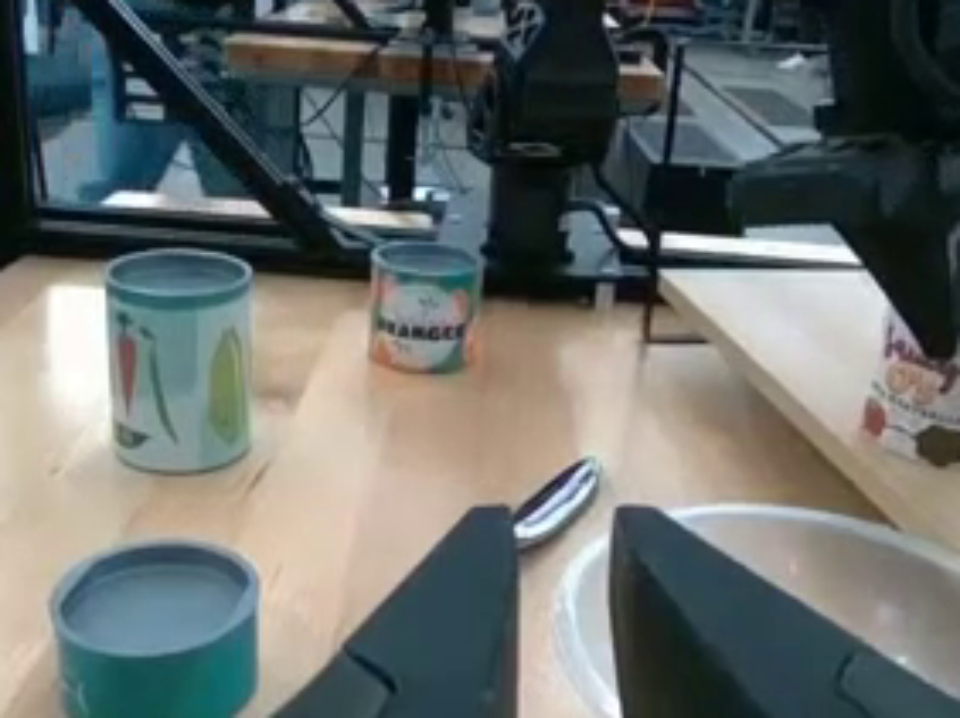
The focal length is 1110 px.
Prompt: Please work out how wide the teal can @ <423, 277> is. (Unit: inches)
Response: 2.3 in.

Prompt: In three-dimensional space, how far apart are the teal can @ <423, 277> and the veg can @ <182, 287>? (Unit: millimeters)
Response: 142 mm.

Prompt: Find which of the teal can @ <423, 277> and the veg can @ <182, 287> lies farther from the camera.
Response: The teal can.

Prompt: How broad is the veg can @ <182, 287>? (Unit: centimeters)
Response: 5.9 cm.

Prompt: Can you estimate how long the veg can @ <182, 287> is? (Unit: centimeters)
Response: 10.5 cm.

